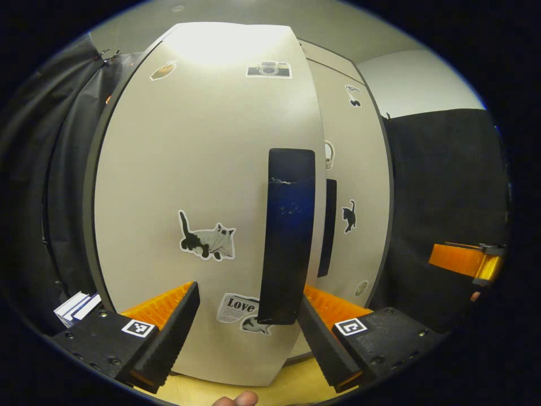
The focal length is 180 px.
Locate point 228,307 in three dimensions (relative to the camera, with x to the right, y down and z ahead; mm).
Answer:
(-37, 117, 146)

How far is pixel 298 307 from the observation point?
4.55 inches

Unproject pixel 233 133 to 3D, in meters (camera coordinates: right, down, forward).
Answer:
(-0.032, -0.071, 0.149)

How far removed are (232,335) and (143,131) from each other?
0.274 meters

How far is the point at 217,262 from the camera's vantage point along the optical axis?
0.147 meters

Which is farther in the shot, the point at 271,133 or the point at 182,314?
the point at 271,133

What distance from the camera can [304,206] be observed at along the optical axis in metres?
0.119

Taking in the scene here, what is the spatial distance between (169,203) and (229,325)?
15.6cm

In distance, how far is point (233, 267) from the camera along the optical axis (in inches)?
5.79

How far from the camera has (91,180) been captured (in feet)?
0.444

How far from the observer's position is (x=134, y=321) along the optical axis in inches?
2.04

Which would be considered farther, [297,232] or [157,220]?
[157,220]

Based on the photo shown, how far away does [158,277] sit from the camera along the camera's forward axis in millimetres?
142

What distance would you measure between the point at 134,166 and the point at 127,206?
0.048 metres

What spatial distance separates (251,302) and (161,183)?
15.5 cm

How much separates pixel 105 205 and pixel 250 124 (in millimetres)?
186

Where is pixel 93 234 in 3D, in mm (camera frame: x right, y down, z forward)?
(-211, 44, 135)

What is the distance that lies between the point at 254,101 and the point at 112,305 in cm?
34.0

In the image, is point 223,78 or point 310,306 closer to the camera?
point 310,306

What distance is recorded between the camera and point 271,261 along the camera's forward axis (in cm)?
11.8

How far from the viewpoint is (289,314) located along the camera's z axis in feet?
0.378
